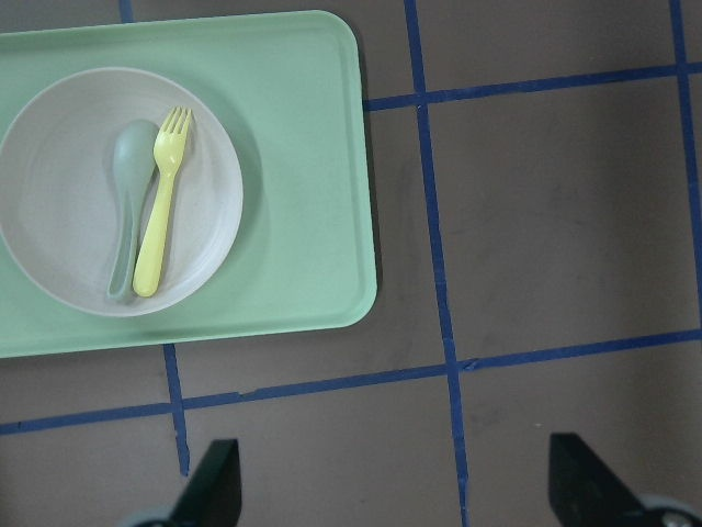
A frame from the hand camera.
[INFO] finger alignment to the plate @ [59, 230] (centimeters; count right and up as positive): (-26.4, 5.9)
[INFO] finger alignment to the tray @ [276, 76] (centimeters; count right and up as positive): (-8.0, 18.9)
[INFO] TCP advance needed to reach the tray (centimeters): 29.4
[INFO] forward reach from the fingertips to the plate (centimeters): 27.7
